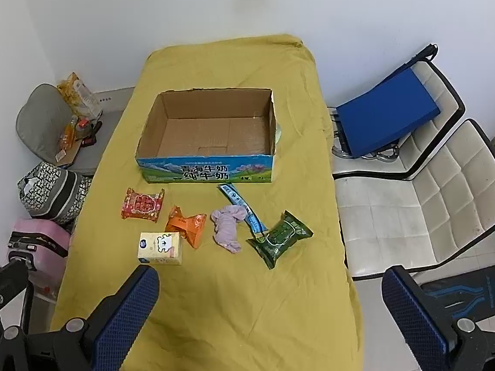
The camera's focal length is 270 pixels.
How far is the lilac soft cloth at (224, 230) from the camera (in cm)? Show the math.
True size ~ 9.1 cm
Edges: (222, 246), (230, 205)
Size in the image = sqrt((230 - 222)**2 + (246 - 205)**2) = 42 px
Depth = focal length * true size / size in the image = 270 * 9.1 / 42 = 58.5 cm
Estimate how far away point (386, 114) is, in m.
1.040
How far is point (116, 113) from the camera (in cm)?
124.4
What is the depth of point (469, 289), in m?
1.081
